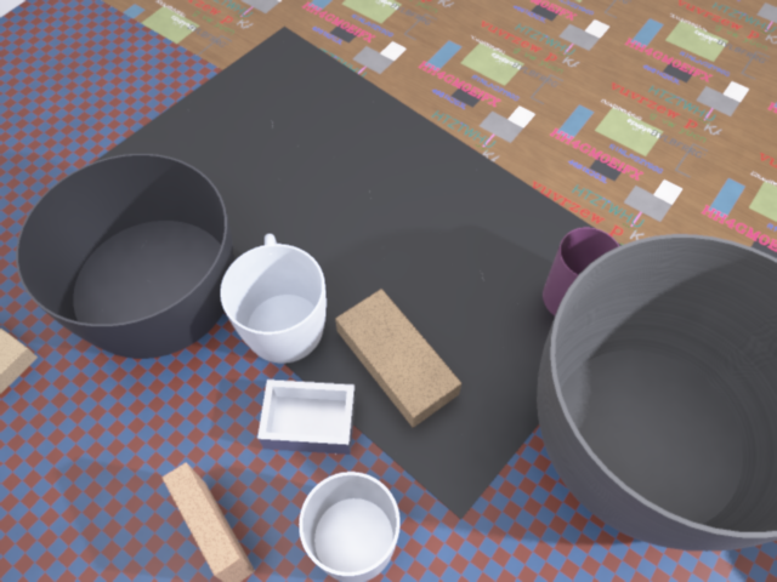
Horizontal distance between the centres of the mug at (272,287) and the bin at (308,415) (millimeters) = 112 millimetres
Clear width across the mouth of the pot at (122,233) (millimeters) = 200 millimetres
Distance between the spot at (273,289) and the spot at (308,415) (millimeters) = 148 millimetres
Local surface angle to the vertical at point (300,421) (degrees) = 90°
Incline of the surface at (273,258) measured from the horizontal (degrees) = 87°
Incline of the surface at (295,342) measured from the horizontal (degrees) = 86°
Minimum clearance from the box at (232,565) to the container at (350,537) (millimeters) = 52 millimetres
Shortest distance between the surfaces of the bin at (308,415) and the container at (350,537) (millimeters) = 40 millimetres
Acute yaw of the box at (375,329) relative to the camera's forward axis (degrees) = 36°
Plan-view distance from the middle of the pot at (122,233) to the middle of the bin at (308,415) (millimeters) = 241 millimetres
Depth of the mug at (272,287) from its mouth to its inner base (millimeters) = 86 millimetres
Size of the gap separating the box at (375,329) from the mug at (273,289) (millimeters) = 11 millimetres
